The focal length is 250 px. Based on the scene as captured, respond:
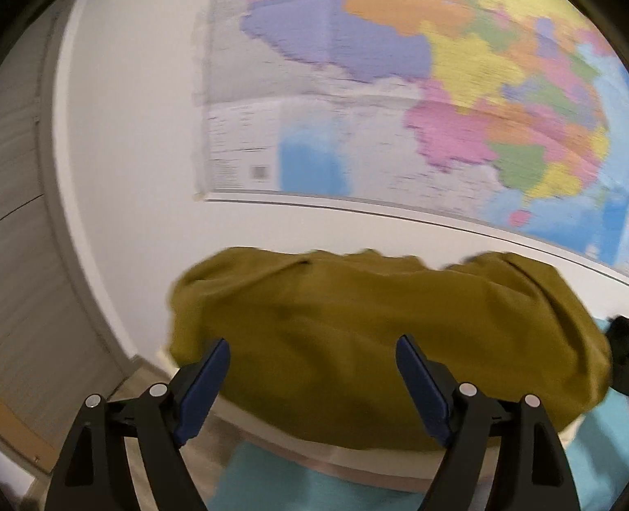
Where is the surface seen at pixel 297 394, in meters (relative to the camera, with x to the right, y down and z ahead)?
(-0.012, 0.103, 0.166)

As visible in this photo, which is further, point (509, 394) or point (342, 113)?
point (342, 113)

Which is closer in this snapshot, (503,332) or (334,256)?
(503,332)

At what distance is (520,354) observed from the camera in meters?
0.155

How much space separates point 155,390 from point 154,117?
0.523 metres

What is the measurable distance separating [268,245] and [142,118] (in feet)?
1.306

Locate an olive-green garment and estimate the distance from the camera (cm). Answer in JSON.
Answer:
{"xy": [375, 342], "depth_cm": 20.2}

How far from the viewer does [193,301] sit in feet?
0.675

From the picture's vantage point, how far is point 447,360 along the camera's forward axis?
0.590 ft

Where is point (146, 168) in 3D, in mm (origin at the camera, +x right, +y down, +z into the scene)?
(-367, -200, 440)

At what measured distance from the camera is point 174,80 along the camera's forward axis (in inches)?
12.67

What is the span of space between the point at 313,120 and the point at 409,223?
0.195 m

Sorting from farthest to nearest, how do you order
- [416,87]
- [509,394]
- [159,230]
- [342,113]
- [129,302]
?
[129,302]
[159,230]
[342,113]
[416,87]
[509,394]

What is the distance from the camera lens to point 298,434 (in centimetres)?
15.3

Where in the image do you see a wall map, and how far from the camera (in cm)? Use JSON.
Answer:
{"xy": [413, 106], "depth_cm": 25.7}

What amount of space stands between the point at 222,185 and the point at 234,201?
1.41 inches

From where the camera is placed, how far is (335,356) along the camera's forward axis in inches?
7.58

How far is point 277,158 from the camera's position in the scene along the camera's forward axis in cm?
35.1

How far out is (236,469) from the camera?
6.68 inches
